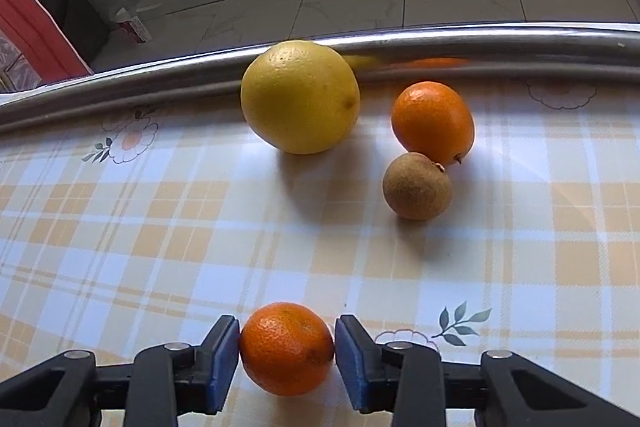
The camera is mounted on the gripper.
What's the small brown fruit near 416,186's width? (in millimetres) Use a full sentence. Side to side, the width of the small brown fruit near 416,186 is about 29 millimetres.
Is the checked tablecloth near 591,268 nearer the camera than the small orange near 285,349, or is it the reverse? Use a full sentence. In the comparison between the checked tablecloth near 591,268 and the small orange near 285,349, the closer to the camera is the small orange.
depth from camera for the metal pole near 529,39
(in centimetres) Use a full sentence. Relative to the camera, the metal pole near 529,39 sits at a depth of 19 centimetres.
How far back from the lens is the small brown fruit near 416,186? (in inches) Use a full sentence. The small brown fruit near 416,186 appears at a camera distance of 7 inches.
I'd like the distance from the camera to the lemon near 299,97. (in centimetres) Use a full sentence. Relative to the camera, the lemon near 299,97 sits at a depth of 20 centimetres.
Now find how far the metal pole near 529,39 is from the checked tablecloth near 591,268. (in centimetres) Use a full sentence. The metal pole near 529,39 lies at a distance from the checked tablecloth near 591,268 of about 12 centimetres.
